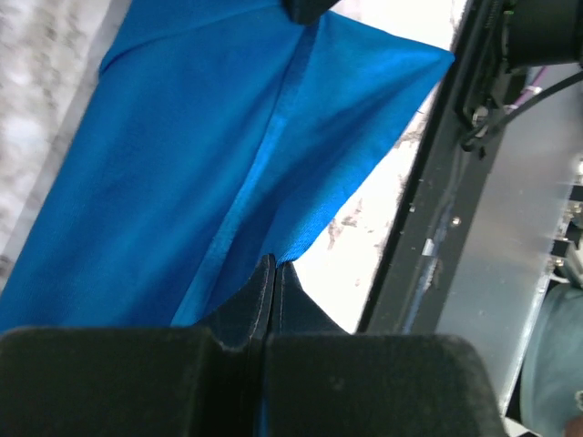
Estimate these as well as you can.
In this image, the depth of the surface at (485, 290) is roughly 46.7 cm.
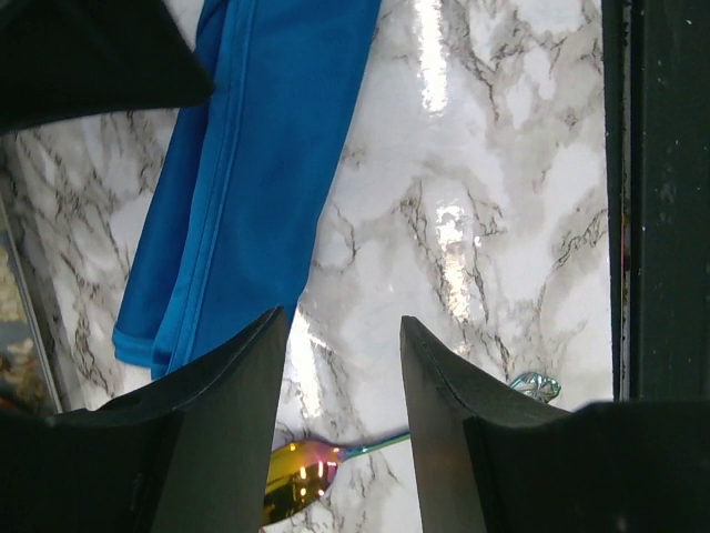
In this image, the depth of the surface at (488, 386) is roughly 8.5 cm.
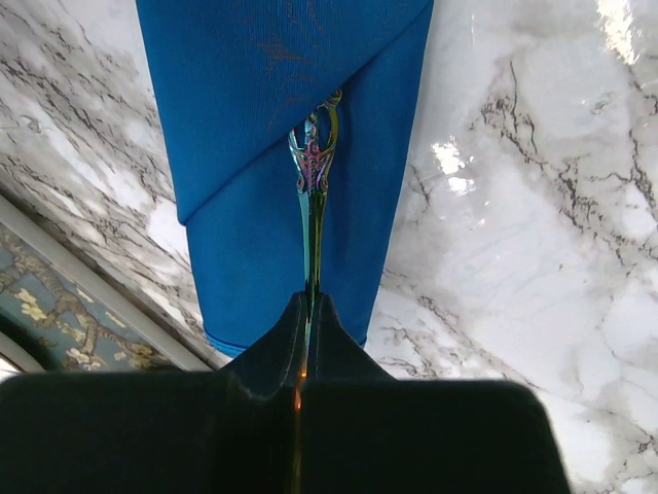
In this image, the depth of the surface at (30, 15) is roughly 13.4 cm.
